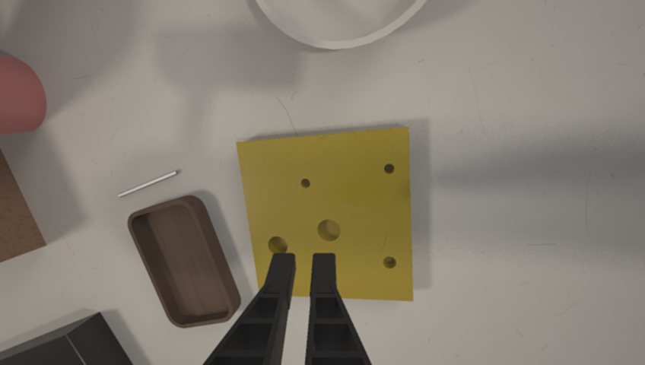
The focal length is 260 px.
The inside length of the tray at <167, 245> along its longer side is 3.3 in.
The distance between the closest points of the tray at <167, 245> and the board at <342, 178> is 0.9 in.
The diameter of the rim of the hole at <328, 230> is 0.5 in.
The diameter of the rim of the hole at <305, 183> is 0.2 in.
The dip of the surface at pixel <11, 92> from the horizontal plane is 83°.
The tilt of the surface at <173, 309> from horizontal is 89°.
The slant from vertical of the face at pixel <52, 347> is 90°.
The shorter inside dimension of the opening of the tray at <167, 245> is 1.9 in.
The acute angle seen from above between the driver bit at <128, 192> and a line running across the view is 21°.
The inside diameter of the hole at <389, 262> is 0.3 in.
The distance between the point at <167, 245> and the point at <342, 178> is 5.3 in.
